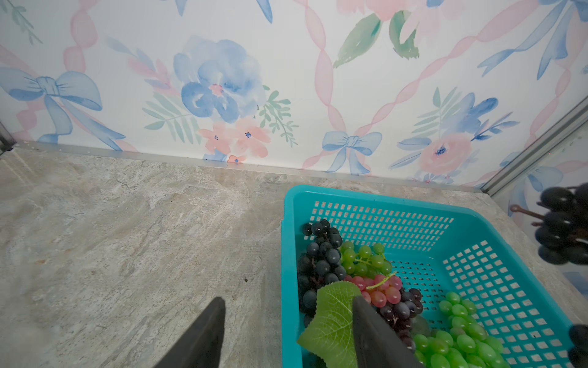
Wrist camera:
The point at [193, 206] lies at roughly 14 inches from the camera.
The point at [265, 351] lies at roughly 10 inches from the camera.
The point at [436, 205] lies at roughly 13 inches from the camera.
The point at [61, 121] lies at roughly 15 inches from the camera.
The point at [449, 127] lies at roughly 19 inches from the camera.
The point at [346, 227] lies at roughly 13 inches from the camera.
